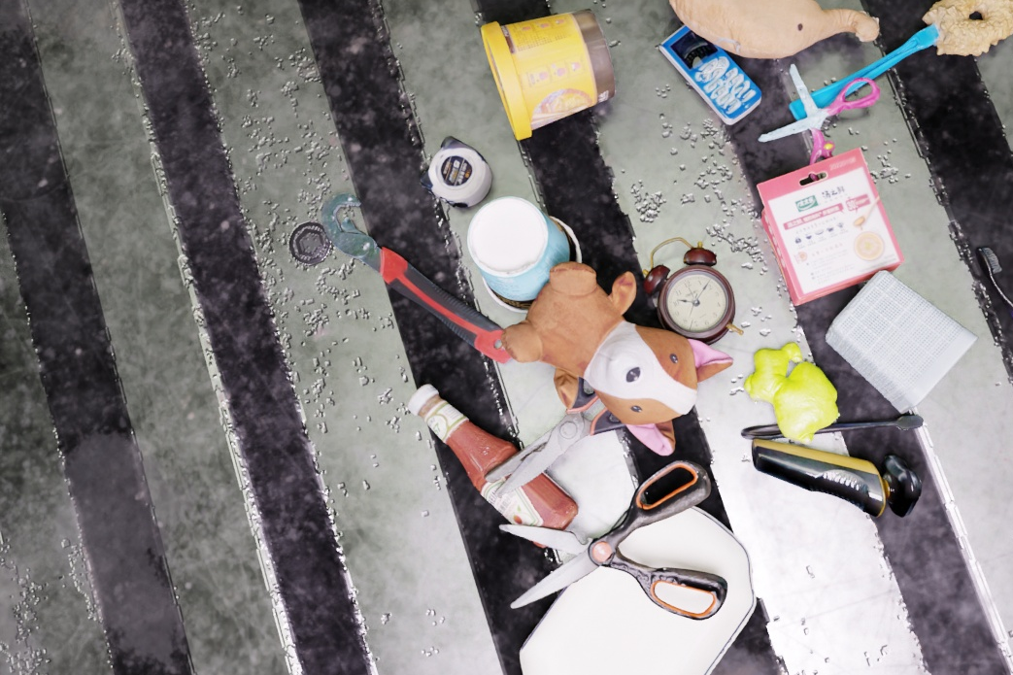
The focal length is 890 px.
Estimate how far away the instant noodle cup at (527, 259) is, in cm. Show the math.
Opposite edges: (480, 206), (547, 281)
True span ≈ 10.1 cm
Span in pixels = √((547 - 480)² + (281 - 206)²) = 101 px
Distance from the camera = focal length · true span / span in pixels = 890 · 10.1 / 101 = 89.0 cm
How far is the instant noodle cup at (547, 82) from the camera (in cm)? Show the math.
Opposite edges: (490, 22), (528, 138)
True span ≈ 12.7 cm
Span in pixels = √((528 - 490)² + (138 - 22)²) = 122 px
Distance from the camera = focal length · true span / span in pixels = 890 · 12.7 / 122 = 92.6 cm
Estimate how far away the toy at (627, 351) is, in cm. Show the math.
Opposite edges: (508, 326), (671, 454)
True span ≈ 19.9 cm
Span in pixels = √((671 - 508)² + (454 - 326)²) = 207 px
Distance from the camera = focal length · true span / span in pixels = 890 · 19.9 / 207 = 85.6 cm
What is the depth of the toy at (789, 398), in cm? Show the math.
Opposite edges: (757, 350), (825, 427)
True span ≈ 10.4 cm
Span in pixels = √((825 - 757)² + (427 - 350)²) = 103 px
Distance from the camera = focal length · true span / span in pixels = 890 · 10.4 / 103 = 89.9 cm
